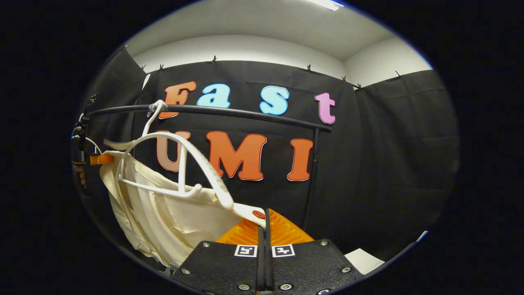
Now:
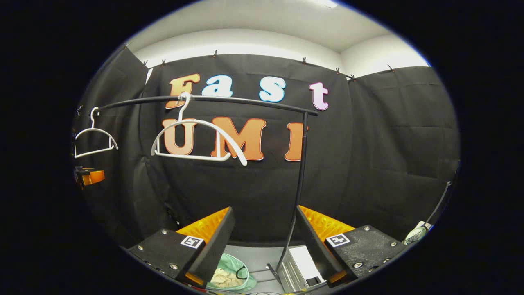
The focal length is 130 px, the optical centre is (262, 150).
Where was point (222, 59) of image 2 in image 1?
[220, 66]
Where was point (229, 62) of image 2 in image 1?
[228, 69]
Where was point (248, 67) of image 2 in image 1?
[248, 75]
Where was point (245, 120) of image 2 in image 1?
[244, 135]
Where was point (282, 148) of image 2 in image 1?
[285, 168]
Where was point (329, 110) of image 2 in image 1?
[337, 123]
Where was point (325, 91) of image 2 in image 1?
[332, 103]
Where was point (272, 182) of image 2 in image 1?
[272, 204]
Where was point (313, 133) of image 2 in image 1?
[319, 150]
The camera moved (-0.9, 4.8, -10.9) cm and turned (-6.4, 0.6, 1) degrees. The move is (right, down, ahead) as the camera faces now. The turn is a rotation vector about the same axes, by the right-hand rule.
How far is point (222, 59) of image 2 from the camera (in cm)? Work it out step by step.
Same point in image 1: (220, 66)
Lens distortion: too large to triangulate
Depth ≈ 80.3 cm
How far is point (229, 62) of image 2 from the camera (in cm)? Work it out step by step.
Same point in image 1: (228, 69)
Lens distortion: too large to triangulate
Depth ≈ 80.4 cm
